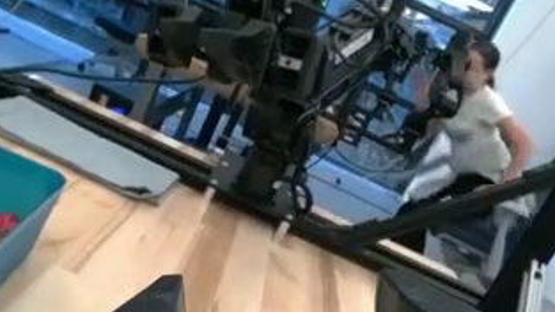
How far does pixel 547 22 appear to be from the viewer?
14.038 ft

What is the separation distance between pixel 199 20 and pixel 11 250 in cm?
29.5

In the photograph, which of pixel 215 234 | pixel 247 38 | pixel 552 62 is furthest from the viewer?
pixel 552 62

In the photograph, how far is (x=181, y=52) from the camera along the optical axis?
55.8 cm

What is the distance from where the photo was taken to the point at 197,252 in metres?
0.562

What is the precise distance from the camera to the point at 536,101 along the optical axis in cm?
435.4

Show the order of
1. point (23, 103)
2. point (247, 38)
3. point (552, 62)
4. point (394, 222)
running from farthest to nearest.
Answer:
point (552, 62)
point (394, 222)
point (23, 103)
point (247, 38)

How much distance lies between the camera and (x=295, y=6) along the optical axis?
0.612 m

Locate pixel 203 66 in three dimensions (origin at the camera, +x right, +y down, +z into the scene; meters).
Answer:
(-0.075, -0.088, 0.572)

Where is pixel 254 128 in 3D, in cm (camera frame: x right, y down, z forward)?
(-3.2, -3.5, 74.8)

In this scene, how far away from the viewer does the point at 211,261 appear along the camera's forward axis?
55.6 cm

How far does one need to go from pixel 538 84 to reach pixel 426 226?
155.31 inches

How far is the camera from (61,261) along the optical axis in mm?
432

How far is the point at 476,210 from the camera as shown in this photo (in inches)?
31.37

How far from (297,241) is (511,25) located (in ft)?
13.354

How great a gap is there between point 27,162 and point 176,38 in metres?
0.193

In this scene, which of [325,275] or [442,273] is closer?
[325,275]

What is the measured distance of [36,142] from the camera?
24.78 inches

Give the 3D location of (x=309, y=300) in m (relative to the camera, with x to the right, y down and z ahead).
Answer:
(0.031, 0.146, 0.576)

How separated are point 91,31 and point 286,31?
11.547 ft

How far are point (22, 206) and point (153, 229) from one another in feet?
0.512

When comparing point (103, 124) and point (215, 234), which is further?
point (103, 124)

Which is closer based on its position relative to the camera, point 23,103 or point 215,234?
point 215,234
